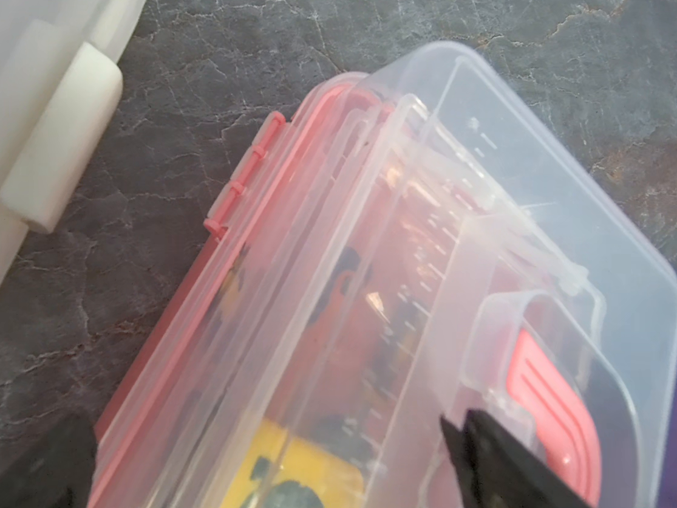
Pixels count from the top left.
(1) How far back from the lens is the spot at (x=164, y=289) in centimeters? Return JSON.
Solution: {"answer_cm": 18.6}
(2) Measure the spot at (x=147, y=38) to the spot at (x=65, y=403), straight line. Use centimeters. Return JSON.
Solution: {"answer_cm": 16.4}
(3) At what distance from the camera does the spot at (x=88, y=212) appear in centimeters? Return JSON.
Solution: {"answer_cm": 16.7}
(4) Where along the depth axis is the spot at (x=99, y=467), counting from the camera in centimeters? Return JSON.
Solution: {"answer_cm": 11.5}
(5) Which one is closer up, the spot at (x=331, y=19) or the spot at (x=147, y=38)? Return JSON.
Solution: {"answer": "spot at (x=147, y=38)"}
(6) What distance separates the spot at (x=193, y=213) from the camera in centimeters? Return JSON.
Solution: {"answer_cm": 19.5}
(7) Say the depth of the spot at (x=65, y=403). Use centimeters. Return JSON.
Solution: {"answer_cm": 16.2}
